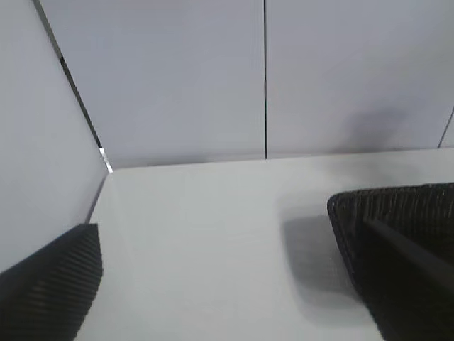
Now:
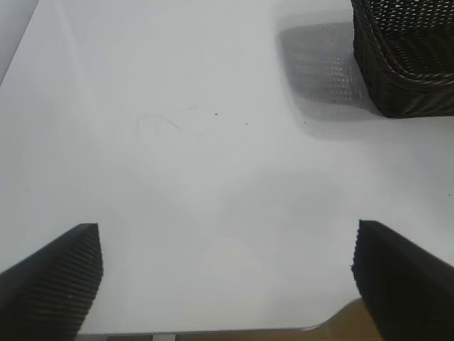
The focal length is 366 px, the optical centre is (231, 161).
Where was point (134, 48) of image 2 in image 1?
[166, 179]
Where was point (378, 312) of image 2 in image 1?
on the gripper
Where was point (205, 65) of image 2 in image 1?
[222, 195]
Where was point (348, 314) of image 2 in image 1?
out of view
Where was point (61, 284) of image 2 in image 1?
on the gripper
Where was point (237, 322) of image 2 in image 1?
out of view
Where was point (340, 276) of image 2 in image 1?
out of view
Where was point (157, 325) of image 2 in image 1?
out of view
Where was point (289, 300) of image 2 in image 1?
out of view
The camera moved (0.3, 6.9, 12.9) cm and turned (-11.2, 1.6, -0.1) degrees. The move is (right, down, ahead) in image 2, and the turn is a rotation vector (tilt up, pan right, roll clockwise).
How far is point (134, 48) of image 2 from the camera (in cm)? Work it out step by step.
Same point in image 1: (166, 179)
Lens distortion: small
Without the rotation = (166, 179) rotated by (11.2, -1.6, 0.1) degrees = (155, 107)
Shift in y = 107 − 48 = 59 px
Pixels from centre = 107 − 161 = -54 px
Depth = (focal length × move down − pixels from centre × move ahead) / shift = (366 × 6.9 − (-54) × 12.9) / 59 = (2525.4 − (-696.6)) / 59 = 3222 / 59 = 54.6 cm
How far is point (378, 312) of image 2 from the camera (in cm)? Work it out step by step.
Same point in image 1: it moves with the camera, so can't triangulate
Depth ≈ 10.9 cm
